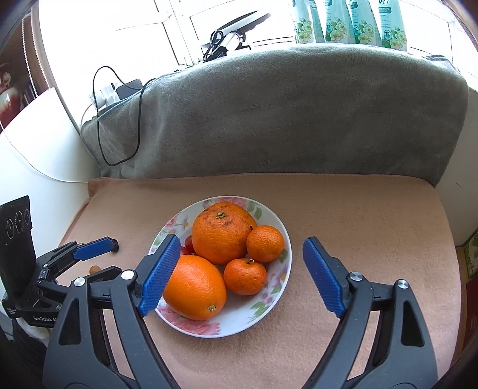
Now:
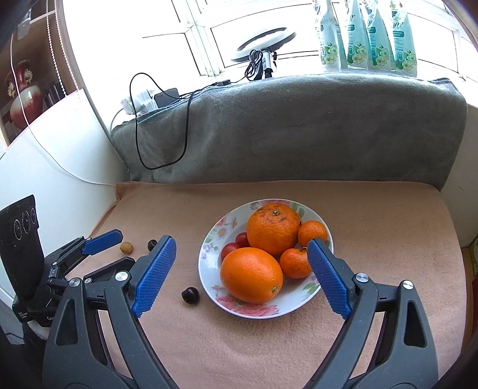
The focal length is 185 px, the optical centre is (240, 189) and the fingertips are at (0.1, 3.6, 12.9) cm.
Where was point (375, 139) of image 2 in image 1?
[354, 123]
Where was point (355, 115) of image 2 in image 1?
[326, 92]
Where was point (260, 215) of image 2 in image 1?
[203, 217]
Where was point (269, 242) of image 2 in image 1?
[211, 250]
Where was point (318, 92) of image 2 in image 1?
[275, 67]
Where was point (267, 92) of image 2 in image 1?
[214, 73]
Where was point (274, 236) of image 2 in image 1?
[216, 244]
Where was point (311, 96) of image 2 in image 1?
[265, 72]
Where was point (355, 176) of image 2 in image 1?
[330, 167]
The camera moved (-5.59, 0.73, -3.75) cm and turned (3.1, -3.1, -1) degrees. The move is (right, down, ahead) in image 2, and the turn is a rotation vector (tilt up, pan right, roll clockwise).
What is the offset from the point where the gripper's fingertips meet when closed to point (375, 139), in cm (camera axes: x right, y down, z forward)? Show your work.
Match in image 1: (354, 123)
Lens distortion: too large to triangulate
Depth ≈ 21.3 cm
Right of the camera ≈ 20.3 cm
Down from the camera ≈ -7.4 cm
Offset = (right, down, depth) − fingertips = (20.3, -7.4, 21.3) − (0.1, 3.6, 12.9) = (20.2, -11.0, 8.4) cm
Between the fingers? no
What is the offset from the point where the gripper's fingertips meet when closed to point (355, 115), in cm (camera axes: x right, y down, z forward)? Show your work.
Match in image 1: (326, 92)
Lens distortion: too large to triangulate
Depth ≈ 20.4 cm
Right of the camera ≈ 16.0 cm
Down from the camera ≈ -10.2 cm
Offset = (right, down, depth) − fingertips = (16.0, -10.2, 20.4) − (0.1, 3.6, 12.9) = (15.9, -13.8, 7.5) cm
Between the fingers? no
